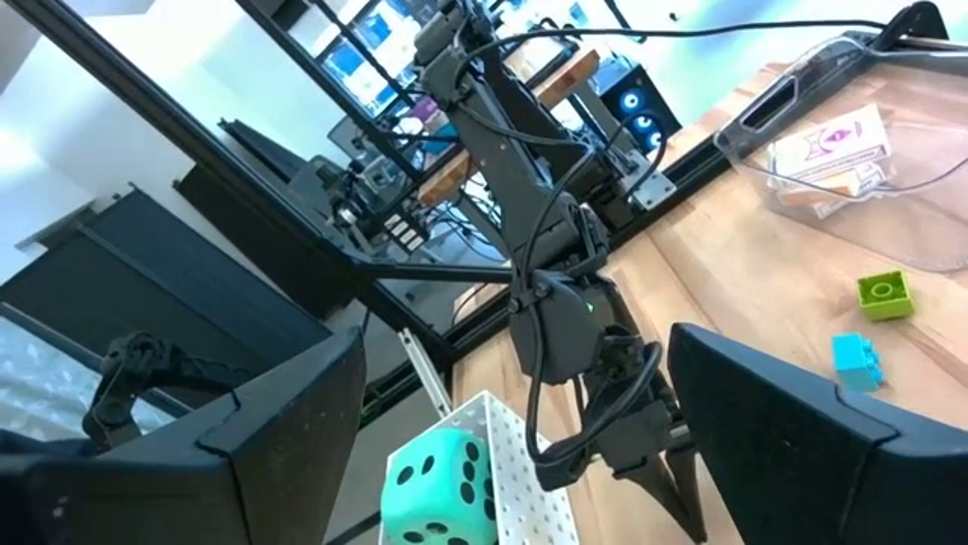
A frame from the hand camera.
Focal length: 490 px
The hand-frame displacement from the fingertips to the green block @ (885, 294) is 31.2 centimeters right, 9.9 centimeters down and 26.2 centimeters forward.
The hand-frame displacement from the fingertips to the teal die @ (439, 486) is 4.4 centimeters left, 23.4 centimeters down and 20.1 centimeters forward.
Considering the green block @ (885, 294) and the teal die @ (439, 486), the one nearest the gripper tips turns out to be the teal die.
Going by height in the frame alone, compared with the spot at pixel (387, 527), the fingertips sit higher.
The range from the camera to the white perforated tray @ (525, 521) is 39.9 centimeters.
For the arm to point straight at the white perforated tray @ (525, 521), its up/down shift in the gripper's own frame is 27.6 centimeters down.
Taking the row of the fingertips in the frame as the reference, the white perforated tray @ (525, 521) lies below it.
